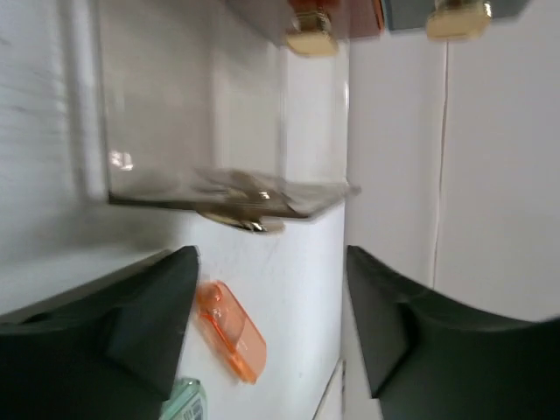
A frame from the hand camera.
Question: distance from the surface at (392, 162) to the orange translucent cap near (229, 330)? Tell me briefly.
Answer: Around 0.43 m, point to point.

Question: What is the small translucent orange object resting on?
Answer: It is resting on the white surface.

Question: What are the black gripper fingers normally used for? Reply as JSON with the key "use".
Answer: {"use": "grasping and holding objects"}

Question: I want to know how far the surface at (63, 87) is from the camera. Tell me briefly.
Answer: Roughly 0.10 m.

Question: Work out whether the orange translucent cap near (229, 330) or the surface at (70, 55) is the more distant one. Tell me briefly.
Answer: I'd go with the orange translucent cap near (229, 330).

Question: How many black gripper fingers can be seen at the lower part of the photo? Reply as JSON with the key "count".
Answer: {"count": 2}

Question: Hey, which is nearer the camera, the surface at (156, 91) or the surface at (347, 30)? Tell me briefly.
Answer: I'd say the surface at (156, 91).

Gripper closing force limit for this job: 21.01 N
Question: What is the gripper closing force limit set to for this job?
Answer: 21.01 N

